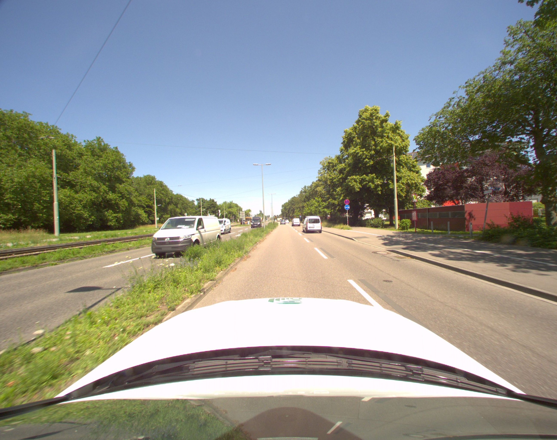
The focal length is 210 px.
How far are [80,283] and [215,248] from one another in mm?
3730

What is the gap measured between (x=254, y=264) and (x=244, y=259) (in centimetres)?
108

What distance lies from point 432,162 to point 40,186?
49.4 m

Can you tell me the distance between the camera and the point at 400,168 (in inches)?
1052

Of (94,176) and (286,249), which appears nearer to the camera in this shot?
(286,249)

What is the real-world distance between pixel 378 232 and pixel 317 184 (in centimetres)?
3769

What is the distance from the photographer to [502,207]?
16413mm

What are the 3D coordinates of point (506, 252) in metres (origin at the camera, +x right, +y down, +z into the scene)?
(7.99, 1.17, 7.43)

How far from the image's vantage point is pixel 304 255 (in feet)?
28.4

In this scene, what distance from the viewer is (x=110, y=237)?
73.6ft

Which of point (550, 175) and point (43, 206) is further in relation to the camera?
point (43, 206)

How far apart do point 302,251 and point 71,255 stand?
11343mm

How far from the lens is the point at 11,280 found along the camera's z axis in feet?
21.6

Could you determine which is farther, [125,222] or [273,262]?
[125,222]

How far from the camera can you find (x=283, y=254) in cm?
903

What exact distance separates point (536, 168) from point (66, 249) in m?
23.1

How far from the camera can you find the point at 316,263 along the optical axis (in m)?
7.10

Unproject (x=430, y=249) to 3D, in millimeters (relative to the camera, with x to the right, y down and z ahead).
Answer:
(6257, 1265, 8803)

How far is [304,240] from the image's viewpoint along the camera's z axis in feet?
49.9

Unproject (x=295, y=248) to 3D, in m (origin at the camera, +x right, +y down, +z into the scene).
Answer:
(0.67, 1.52, 10.71)

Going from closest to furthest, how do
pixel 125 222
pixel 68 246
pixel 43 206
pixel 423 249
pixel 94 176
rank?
pixel 423 249
pixel 68 246
pixel 43 206
pixel 94 176
pixel 125 222

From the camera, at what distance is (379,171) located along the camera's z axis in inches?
1115

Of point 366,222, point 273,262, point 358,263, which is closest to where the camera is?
point 358,263
